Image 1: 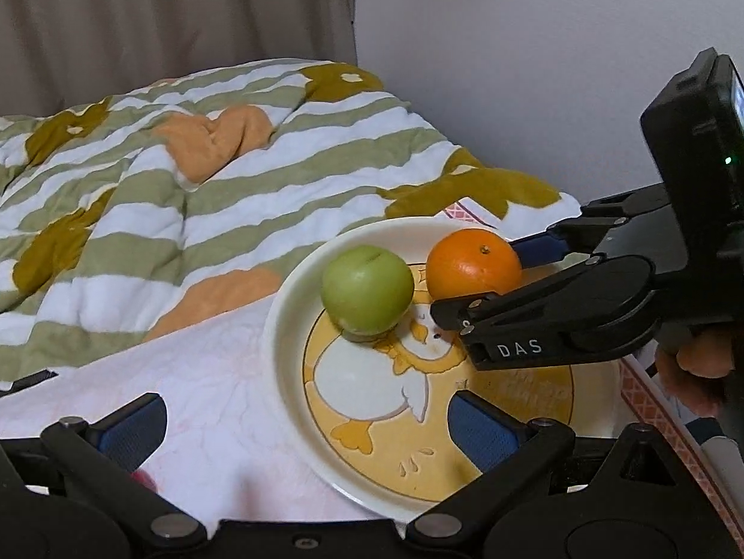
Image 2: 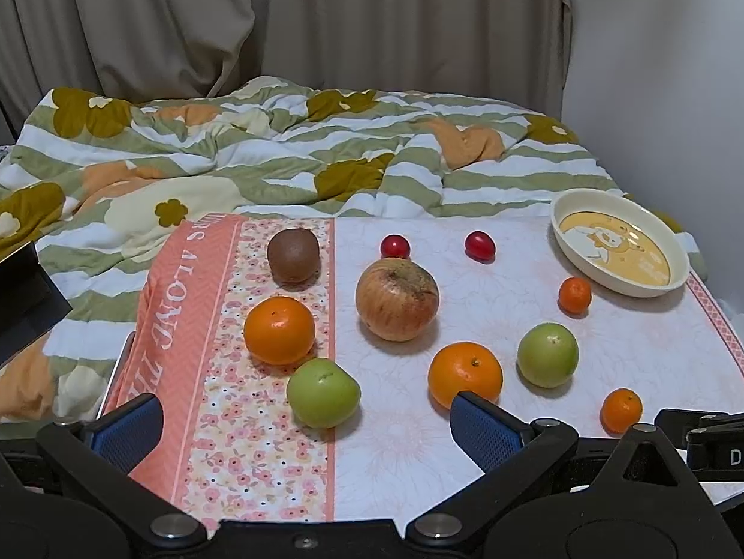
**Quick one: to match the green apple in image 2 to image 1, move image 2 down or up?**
up

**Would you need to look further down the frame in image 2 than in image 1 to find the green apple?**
yes

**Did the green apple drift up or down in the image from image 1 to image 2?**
down

